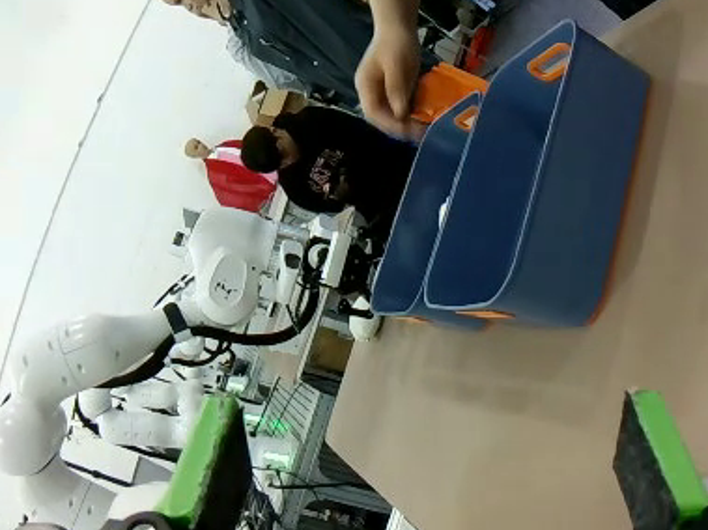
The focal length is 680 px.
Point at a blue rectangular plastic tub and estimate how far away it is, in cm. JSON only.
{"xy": [525, 249], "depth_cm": 52.6}
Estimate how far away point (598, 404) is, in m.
0.513
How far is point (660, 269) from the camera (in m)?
0.503
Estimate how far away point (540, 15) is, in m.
3.460
